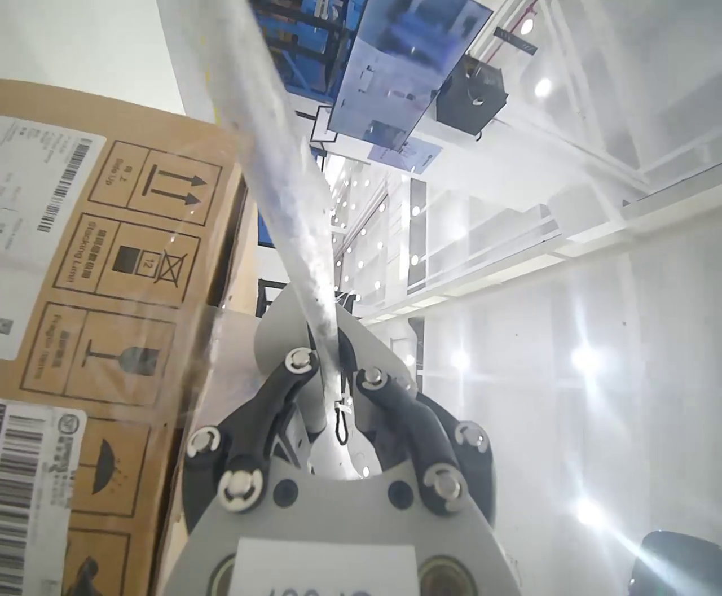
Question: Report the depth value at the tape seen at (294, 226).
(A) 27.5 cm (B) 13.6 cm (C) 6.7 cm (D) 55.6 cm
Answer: C

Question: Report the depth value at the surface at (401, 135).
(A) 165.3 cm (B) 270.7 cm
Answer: B

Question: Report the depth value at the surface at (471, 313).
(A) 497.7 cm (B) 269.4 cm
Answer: A

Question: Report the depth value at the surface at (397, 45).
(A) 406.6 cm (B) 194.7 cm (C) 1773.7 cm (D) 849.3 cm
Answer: B

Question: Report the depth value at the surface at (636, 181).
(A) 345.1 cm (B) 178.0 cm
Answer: A

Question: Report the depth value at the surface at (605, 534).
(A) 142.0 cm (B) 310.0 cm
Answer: B

